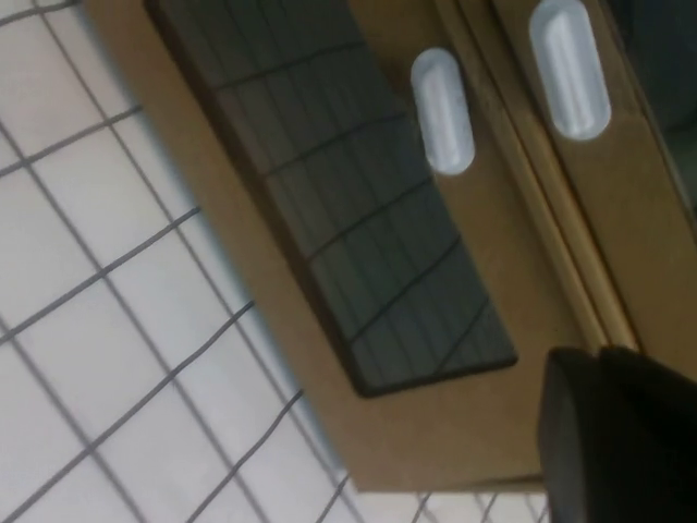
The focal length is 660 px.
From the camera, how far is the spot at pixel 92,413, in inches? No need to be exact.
roughly 10 inches
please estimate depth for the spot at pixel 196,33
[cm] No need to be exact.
roughly 25 centimetres
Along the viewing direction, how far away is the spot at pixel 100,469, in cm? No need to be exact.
roughly 24 centimetres
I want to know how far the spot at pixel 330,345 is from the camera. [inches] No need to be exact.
roughly 11 inches
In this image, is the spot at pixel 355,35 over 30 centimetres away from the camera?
no
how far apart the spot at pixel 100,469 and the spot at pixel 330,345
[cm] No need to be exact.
roughly 10 centimetres
